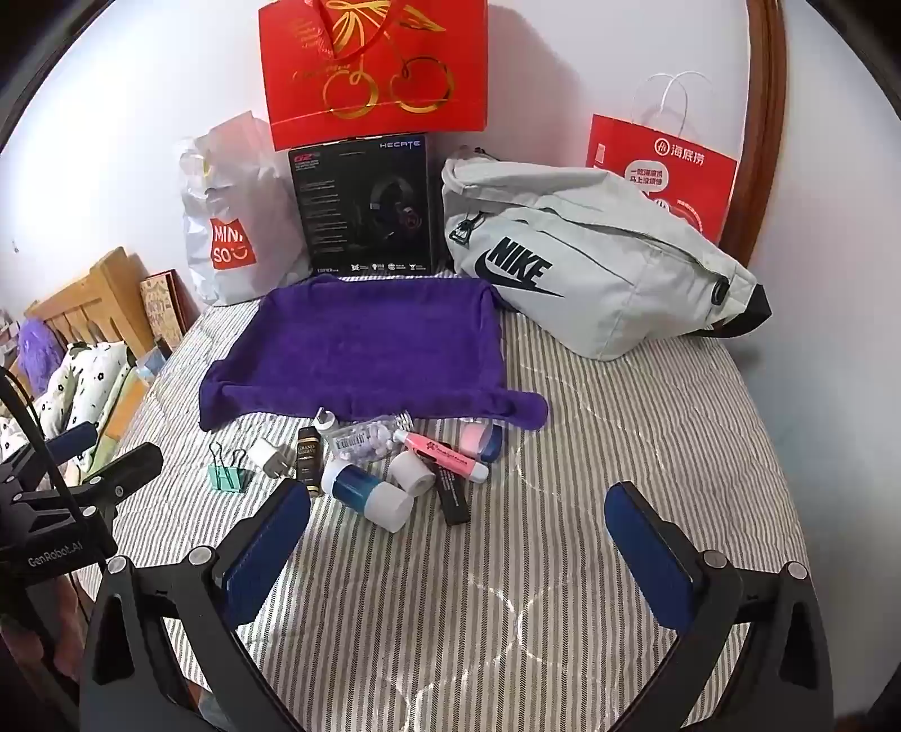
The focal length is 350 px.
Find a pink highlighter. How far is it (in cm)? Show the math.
Location: (458, 463)
Endpoints: (395, 431), (487, 477)
Apparent span = √((487 − 395)² + (477 − 431)²) = 103 px
True span ≈ 9.1 cm
Depth = focal length × true span / apparent span = 350 × 9.1 / 103 = 30.9 cm
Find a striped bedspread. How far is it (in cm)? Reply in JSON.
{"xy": [514, 619], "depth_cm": 21.8}
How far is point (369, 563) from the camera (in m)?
0.251
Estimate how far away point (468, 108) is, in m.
0.336
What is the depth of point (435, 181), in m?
0.447
